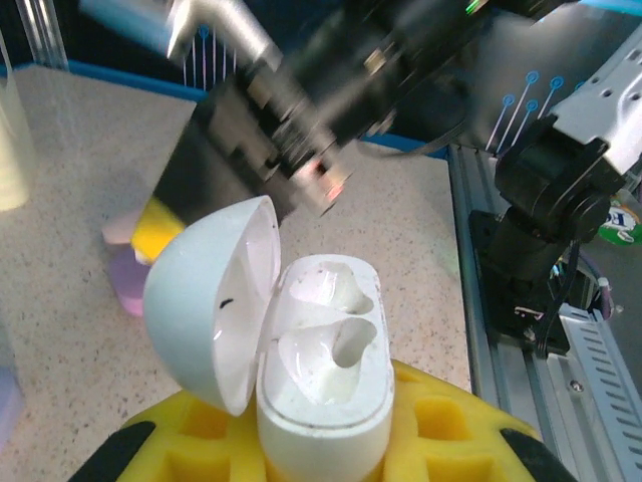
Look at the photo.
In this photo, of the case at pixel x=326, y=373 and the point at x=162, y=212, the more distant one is the point at x=162, y=212.
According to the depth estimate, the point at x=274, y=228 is 3 inches from the camera.
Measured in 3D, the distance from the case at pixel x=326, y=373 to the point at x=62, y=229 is 15 inches.
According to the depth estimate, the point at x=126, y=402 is 10 inches from the camera.
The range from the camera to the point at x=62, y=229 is 14 inches.
